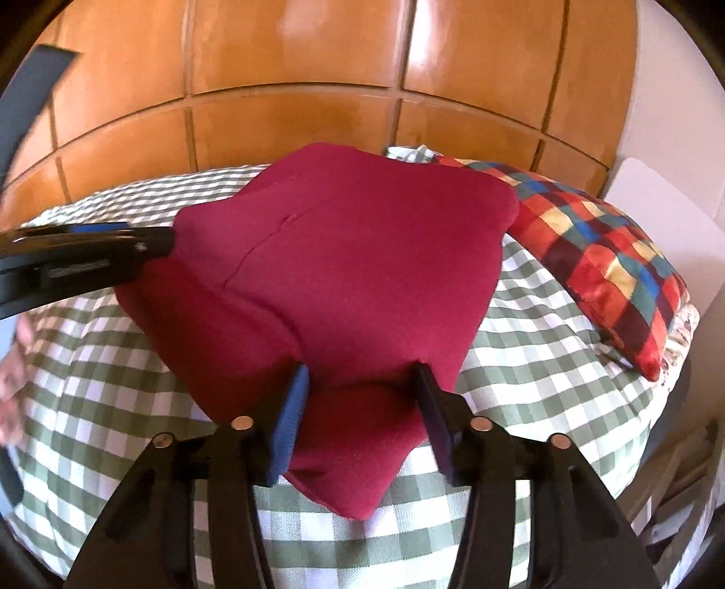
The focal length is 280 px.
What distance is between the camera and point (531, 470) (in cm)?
6.2

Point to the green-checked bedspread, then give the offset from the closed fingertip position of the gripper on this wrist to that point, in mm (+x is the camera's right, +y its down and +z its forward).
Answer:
(521, 363), offset (112, 6, 44)

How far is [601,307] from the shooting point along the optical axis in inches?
7.77

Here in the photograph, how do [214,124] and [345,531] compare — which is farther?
[214,124]

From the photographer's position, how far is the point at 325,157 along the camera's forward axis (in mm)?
211

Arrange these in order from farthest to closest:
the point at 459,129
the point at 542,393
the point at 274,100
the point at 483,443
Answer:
the point at 459,129
the point at 274,100
the point at 542,393
the point at 483,443

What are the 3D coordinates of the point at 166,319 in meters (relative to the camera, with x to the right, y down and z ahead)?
(-0.105, 0.009, 0.125)

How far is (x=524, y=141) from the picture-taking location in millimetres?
513

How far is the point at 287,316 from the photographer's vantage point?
132 mm

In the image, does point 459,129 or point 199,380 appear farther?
point 459,129

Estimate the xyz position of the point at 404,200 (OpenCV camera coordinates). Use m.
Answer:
(0.028, -0.067, 0.176)

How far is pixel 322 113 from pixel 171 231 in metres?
0.421

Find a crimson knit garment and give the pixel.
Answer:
(344,272)

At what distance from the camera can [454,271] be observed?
14.8 centimetres

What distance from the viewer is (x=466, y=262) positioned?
15.2 centimetres

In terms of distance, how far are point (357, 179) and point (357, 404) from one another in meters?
0.153

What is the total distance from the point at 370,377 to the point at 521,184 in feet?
1.202

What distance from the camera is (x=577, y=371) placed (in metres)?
0.165

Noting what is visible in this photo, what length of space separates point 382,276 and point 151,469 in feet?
0.422
